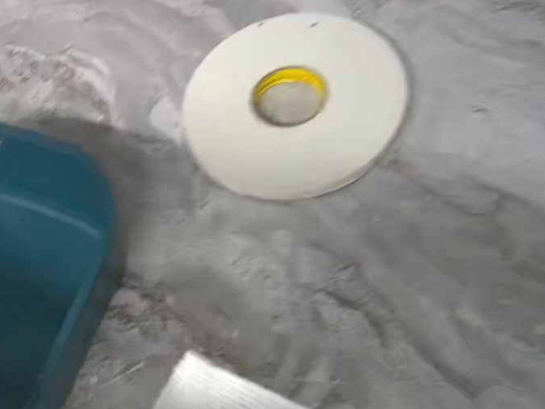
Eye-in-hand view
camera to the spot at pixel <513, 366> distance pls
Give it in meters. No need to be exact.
About 0.30 meters.
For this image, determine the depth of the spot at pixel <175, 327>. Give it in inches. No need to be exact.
Maybe 12 inches.
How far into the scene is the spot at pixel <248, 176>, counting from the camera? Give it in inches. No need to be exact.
Approximately 14 inches.
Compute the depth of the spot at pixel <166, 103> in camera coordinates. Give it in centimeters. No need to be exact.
Roughly 38 centimeters from the viewpoint.
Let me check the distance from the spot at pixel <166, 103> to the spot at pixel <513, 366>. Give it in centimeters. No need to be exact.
Approximately 23 centimeters.
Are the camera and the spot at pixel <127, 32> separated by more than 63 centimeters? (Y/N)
N
